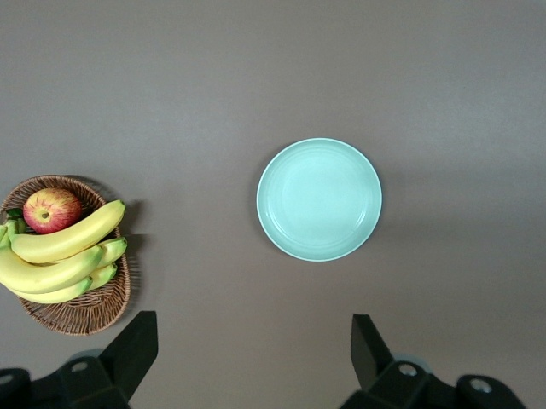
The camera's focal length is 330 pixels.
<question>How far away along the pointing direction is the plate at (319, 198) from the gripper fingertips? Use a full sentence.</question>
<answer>Along the tool axis, the plate at (319, 198) sits beyond the tool tip by 38.8 centimeters.</answer>
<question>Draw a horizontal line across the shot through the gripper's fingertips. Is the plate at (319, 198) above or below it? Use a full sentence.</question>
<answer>The plate at (319, 198) appears above the gripper's fingertips in the shot.</answer>
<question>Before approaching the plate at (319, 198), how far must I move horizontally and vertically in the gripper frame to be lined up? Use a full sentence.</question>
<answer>The sideways and vertical offset from the gripper's axis to the plate at (319, 198) is 8.2 centimeters to the right and 4.5 centimeters up.</answer>
